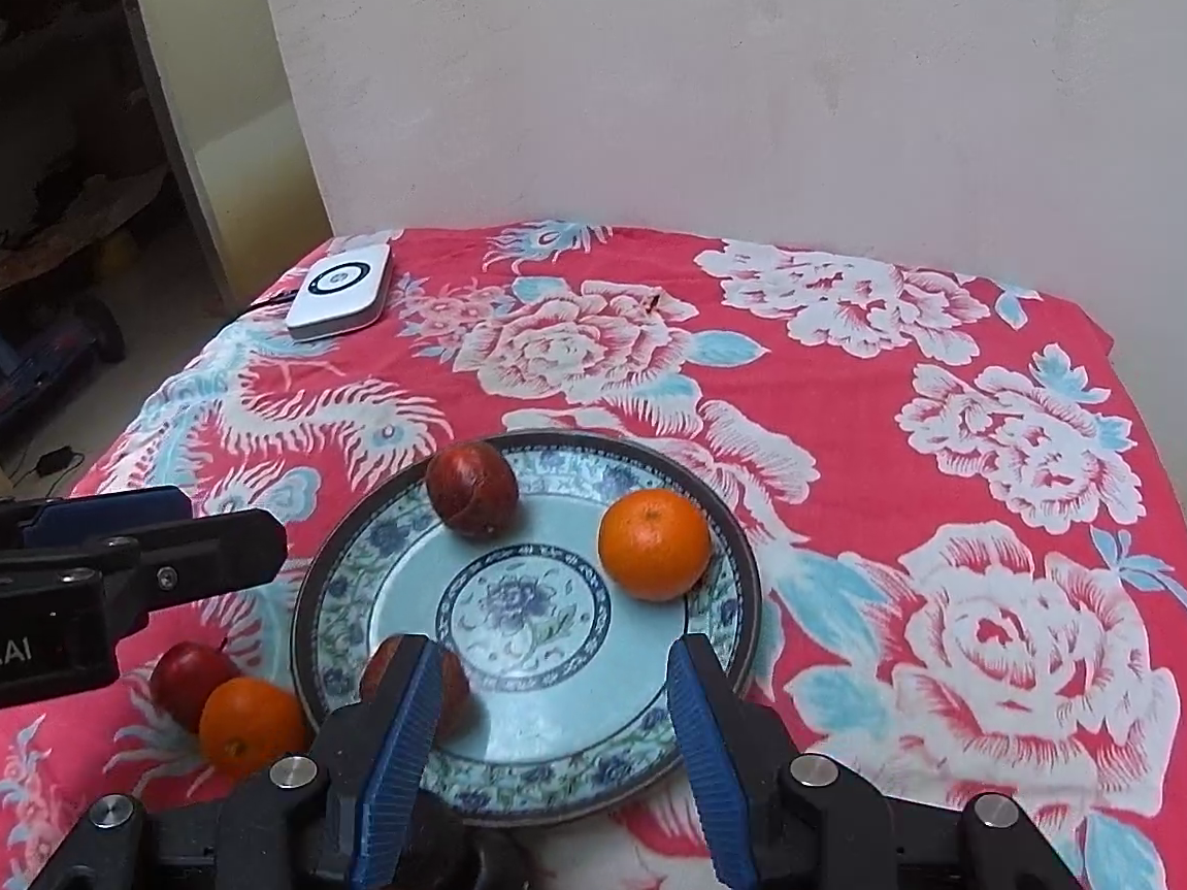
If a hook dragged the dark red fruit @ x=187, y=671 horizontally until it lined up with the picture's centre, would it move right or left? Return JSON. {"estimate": "right"}
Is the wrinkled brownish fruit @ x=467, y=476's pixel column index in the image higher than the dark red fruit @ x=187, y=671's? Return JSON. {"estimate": "yes"}
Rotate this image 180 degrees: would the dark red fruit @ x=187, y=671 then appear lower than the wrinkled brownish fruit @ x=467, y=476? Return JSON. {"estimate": "no"}
